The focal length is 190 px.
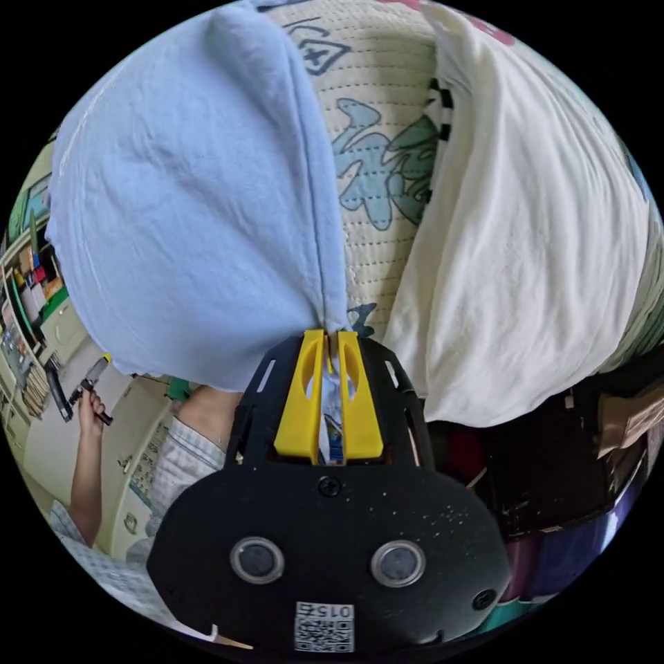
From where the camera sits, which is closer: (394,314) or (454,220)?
(454,220)

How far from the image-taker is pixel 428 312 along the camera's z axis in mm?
109

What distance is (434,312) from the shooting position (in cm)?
10.3

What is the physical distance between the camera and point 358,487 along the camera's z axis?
0.044 meters

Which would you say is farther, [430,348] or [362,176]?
[430,348]

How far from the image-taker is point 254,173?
69 mm

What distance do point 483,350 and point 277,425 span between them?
0.415 ft

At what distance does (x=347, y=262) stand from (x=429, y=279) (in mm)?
47

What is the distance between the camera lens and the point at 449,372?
0.121 m

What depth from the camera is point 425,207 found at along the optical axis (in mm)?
79

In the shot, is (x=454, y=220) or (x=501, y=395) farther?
(x=501, y=395)

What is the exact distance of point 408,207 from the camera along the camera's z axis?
8.4 cm

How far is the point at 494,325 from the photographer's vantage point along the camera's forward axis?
0.095m

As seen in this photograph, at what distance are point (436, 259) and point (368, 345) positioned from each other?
5.8 cm

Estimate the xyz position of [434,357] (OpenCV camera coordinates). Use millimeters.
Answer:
(69, 14, 124)

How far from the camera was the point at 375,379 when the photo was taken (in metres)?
0.085

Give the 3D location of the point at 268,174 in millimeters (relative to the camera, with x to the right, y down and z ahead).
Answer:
(-31, -76, 70)

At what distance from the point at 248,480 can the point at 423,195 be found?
139 millimetres

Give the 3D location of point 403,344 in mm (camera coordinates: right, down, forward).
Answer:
(48, 5, 130)

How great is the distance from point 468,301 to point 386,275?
5.0 centimetres

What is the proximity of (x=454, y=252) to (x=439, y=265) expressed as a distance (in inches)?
0.50
